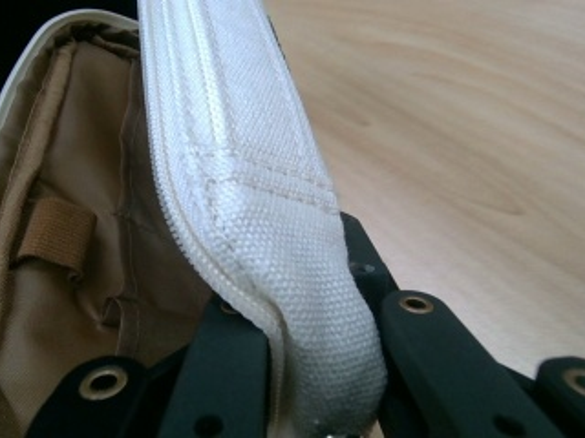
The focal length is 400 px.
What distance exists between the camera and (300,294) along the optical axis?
0.229 ft

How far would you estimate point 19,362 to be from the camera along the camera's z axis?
96mm

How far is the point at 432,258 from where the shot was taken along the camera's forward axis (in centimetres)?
19.0

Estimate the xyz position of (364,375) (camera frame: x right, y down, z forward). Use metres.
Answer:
(0.013, 0.028, 0.071)

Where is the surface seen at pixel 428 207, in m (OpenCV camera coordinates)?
(0.068, -0.006, 0.204)

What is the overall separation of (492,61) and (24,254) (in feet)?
0.845

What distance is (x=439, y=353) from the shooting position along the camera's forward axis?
0.202 ft

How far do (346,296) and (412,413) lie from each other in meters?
0.022

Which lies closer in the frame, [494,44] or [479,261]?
[479,261]

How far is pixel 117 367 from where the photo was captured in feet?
0.192

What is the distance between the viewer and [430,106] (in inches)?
9.28

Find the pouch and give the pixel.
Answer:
[249, 183]

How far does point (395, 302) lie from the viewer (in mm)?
75

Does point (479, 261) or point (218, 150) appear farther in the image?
point (479, 261)

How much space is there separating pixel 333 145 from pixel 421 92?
0.061 metres

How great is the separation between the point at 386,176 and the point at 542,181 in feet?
0.235

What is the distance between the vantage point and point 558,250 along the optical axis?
6.88 inches

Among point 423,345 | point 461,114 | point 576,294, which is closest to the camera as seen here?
point 423,345
